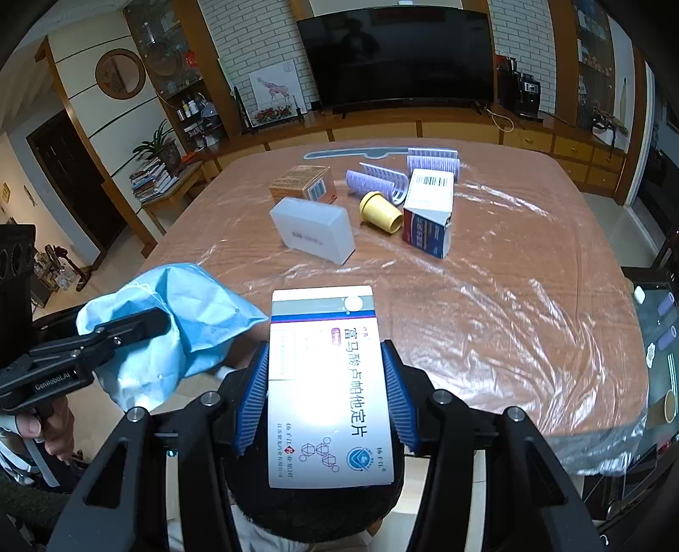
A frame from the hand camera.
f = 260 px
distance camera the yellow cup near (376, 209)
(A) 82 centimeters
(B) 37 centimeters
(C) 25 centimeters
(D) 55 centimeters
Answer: C
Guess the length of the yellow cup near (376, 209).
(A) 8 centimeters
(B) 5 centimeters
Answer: B
